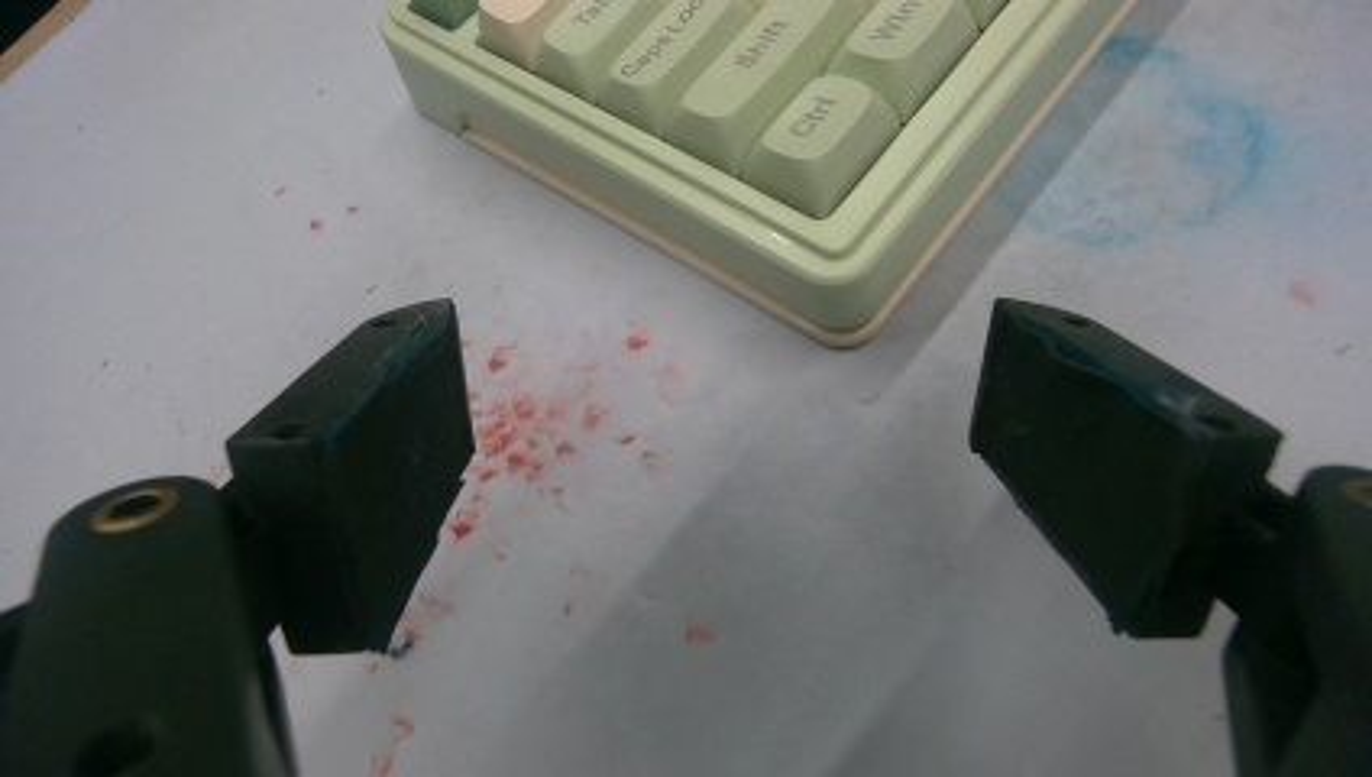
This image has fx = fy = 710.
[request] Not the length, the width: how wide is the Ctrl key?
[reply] Approx. 22 mm
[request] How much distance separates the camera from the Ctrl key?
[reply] Approx. 114 mm
